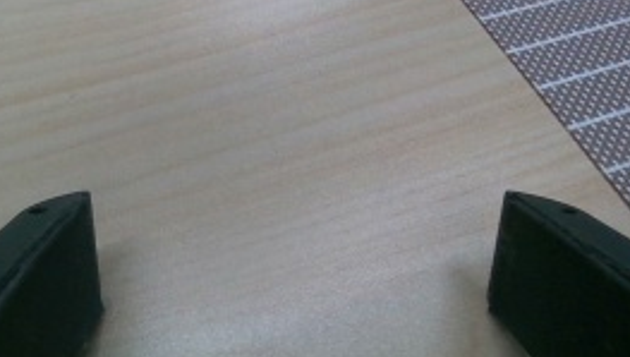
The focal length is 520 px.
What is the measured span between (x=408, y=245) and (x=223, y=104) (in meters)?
0.05

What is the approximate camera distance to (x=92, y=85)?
124 mm

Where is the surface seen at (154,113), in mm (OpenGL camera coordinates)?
(-39, 16, -122)

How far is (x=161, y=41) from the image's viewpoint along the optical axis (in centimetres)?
13.4

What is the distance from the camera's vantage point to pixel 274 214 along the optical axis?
113 millimetres

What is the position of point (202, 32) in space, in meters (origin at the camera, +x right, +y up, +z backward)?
(-0.030, 0.039, -0.137)

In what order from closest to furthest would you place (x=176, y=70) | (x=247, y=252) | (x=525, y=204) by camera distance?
1. (x=525, y=204)
2. (x=247, y=252)
3. (x=176, y=70)

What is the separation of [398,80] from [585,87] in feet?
0.16

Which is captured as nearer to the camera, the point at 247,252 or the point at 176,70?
the point at 247,252

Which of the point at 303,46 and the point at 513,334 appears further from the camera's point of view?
the point at 303,46

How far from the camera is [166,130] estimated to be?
0.12 m

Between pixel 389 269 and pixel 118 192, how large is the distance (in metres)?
0.06

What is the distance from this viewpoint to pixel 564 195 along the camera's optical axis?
124 mm

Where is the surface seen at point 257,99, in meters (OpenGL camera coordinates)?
(-0.014, 0.019, -0.128)

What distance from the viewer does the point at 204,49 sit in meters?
0.13

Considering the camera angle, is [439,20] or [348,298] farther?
[439,20]

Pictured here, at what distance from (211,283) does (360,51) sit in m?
0.07

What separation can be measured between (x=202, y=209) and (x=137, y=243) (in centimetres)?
1.5

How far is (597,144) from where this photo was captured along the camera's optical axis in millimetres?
133

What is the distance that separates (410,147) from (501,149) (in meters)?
0.02

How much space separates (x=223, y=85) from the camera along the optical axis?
0.13m

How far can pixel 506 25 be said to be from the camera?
15.0 cm

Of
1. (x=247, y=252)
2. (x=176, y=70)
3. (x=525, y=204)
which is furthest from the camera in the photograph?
(x=176, y=70)
